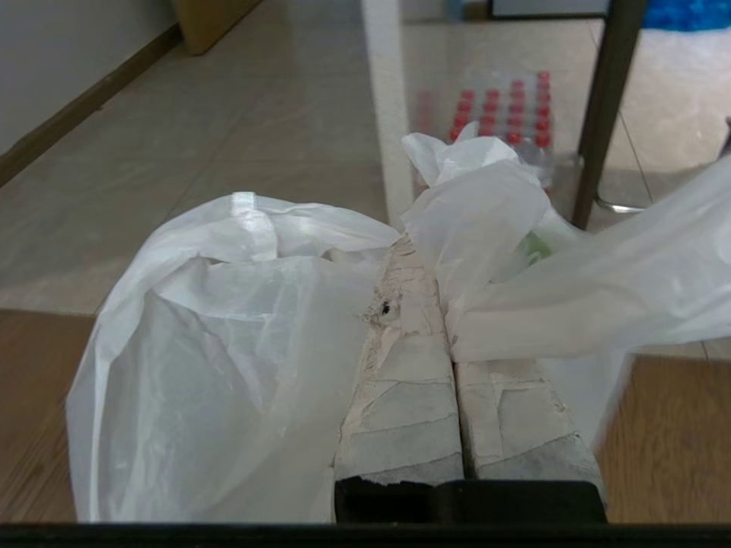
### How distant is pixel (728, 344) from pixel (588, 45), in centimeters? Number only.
140.9

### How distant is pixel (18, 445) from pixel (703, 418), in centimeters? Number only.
114.5

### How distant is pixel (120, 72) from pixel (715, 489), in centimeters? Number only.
222.5

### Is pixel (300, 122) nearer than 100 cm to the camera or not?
no

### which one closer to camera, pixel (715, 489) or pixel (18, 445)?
pixel (715, 489)

